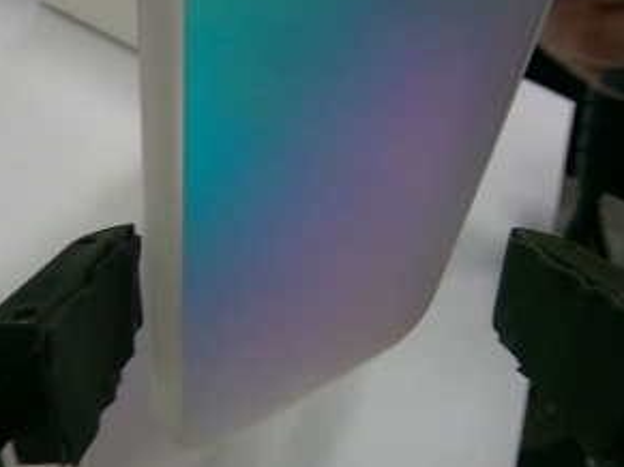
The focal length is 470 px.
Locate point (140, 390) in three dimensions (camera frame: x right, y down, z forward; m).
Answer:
(-0.068, 0.063, 0.178)

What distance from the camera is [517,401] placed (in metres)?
0.22

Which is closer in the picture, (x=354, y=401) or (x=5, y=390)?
(x=5, y=390)

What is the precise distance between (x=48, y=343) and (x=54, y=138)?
0.746 ft

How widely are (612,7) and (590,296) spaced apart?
10.2cm

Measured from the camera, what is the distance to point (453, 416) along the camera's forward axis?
0.21m

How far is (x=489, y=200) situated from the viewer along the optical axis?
0.32 meters

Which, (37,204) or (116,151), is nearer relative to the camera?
(37,204)

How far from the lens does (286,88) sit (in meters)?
0.07

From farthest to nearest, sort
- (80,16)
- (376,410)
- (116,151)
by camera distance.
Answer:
(80,16)
(116,151)
(376,410)

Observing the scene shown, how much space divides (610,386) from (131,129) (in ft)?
0.86

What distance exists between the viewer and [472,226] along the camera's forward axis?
295 millimetres

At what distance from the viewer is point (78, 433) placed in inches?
2.73

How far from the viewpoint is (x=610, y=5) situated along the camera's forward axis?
137 mm

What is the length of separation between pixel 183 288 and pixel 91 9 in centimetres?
30.2

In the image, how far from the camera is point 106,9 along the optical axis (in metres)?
0.30

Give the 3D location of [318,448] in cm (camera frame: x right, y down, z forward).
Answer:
(0.2, 8.6, 18.5)

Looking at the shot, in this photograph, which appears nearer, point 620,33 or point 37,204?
point 620,33

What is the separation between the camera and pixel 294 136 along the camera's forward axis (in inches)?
3.16

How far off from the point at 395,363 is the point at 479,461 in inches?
2.03

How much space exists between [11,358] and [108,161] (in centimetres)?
20.9

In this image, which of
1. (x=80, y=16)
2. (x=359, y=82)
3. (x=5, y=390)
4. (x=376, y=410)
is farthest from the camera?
(x=80, y=16)

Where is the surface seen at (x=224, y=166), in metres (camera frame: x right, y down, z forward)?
(-0.014, -0.011, 0.075)
